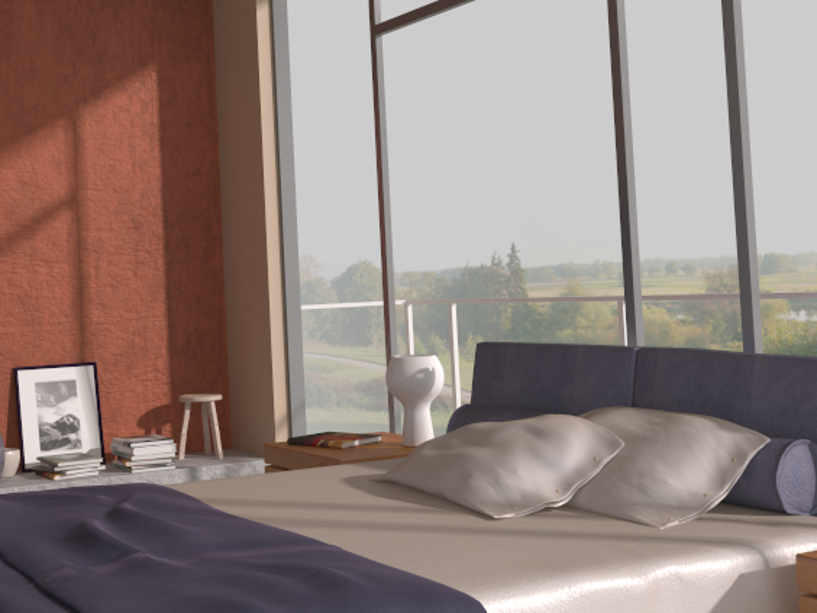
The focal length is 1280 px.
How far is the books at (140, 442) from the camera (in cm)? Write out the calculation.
Opposite edges: (112, 438), (174, 446)
True span ≈ 32.6 cm
Span in the image = √((174 − 112)² + (446 − 438)²) = 63 px
Distance from the camera = focal length × true span / span in the image = 1280 × 32.6 / 63 = 662.3 cm
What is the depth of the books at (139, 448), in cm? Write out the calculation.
Opposite edges: (110, 448), (176, 446)
True span ≈ 34.8 cm
Span in the image = √((176 − 110)² + (448 − 446)²) = 66 px
Distance from the camera = focal length × true span / span in the image = 1280 × 34.8 / 66 = 674.9 cm
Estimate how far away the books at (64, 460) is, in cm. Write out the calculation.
Opposite edges: (36, 461), (99, 457)
True span ≈ 32.6 cm
Span in the image = √((99 − 36)² + (461 − 457)²) = 63 px
Distance from the camera = focal length × true span / span in the image = 1280 × 32.6 / 63 = 662.3 cm
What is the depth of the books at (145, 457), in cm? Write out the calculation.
Opposite edges: (115, 457), (174, 449)
True span ≈ 31.7 cm
Span in the image = √((174 − 115)² + (457 − 449)²) = 60 px
Distance from the camera = focal length × true span / span in the image = 1280 × 31.7 / 60 = 676.3 cm
